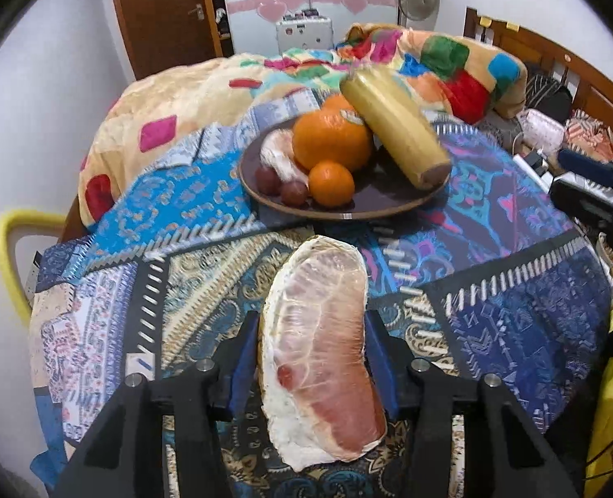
**From this vantage point, how far off is the brown plate at pixel (346, 216)? Use a full sentence.**
The brown plate at pixel (346, 216) has a depth from the camera of 15.5 centimeters.

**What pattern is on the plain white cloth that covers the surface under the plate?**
The cloth isn't plain white; it's a mostly blue, multicoloured patchwork.

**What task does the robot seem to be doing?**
It seems to be moving a piece of fruit to or from a plate of other foods.

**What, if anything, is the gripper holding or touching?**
The gripper's two dark fingers are closed around a pinkish, oval piece of fruit with a pale rim.

